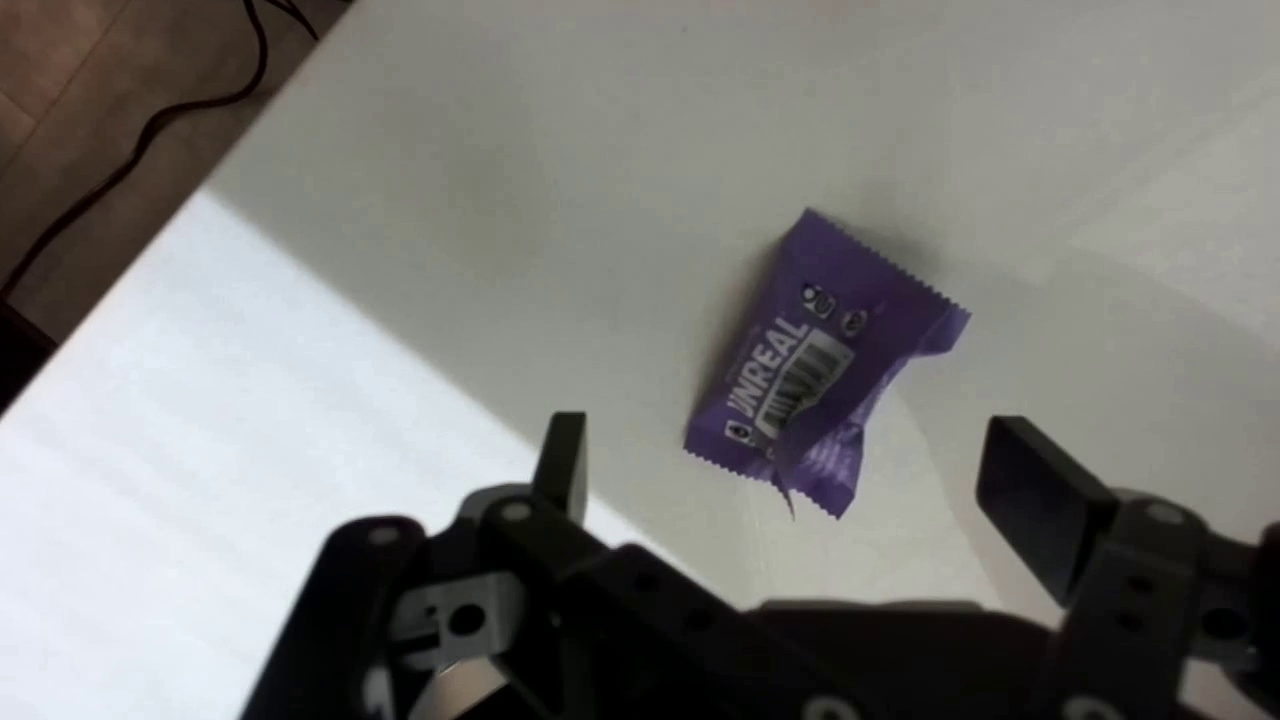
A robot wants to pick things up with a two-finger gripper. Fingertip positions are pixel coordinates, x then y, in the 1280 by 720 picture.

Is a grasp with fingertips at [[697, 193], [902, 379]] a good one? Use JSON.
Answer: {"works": false, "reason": "slips"}

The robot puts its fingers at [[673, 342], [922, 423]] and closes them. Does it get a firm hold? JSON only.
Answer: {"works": true}

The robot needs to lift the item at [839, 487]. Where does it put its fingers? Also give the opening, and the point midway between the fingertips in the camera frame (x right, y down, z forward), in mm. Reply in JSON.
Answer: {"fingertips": [[684, 319], [928, 415]], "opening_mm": 71, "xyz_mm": [43, 1, 191]}

